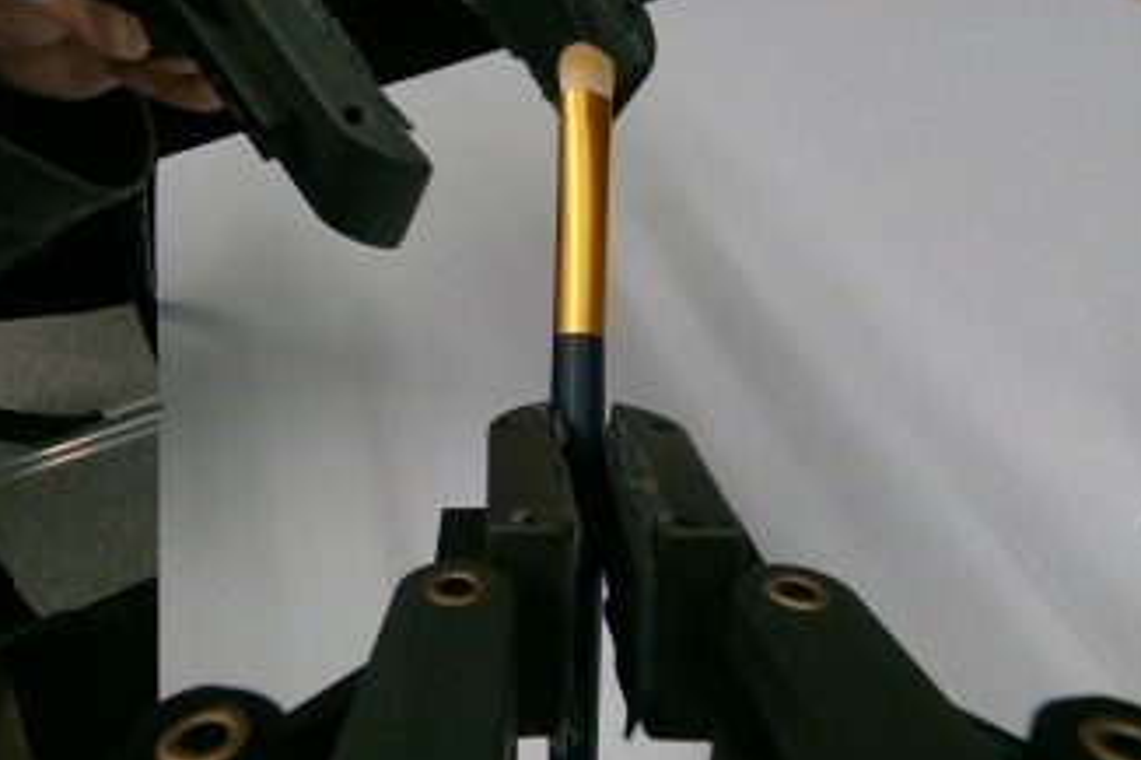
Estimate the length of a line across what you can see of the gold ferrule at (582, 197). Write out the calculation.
Physical span ≈ 2.9 cm
Endpoints: (578, 331), (586, 93)
Span in pixels = sqrt((586 - 578)^2 + (331 - 93)^2) = 238 px
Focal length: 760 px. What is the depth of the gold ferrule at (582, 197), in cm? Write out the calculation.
Distance = focal length * physical span / span in pixels = 760 * 2.9 / 238 = 9.3 cm
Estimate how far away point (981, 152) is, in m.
0.325
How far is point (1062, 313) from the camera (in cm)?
26.6
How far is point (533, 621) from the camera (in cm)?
7.3
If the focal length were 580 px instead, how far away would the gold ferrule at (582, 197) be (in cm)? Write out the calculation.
Distance = focal length * physical span / span in pixels = 580 * 2.9 / 238 = 7.1 cm
